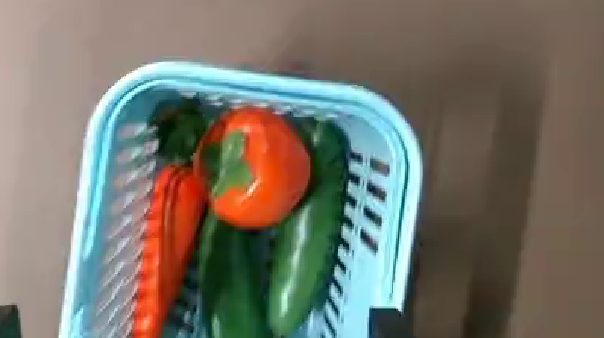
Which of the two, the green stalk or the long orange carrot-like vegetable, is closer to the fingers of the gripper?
the green stalk
